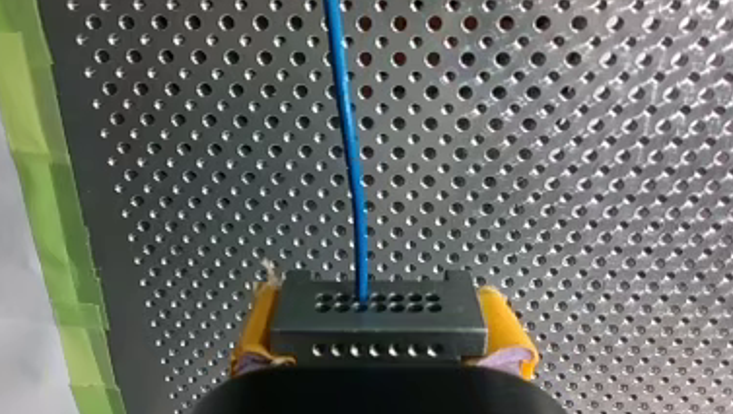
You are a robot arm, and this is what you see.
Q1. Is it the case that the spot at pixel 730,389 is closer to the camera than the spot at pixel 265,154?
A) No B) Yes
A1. A

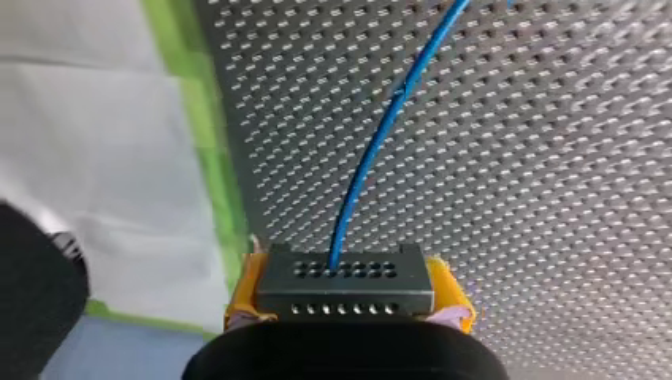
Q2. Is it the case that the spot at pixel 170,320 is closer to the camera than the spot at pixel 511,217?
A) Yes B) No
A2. B

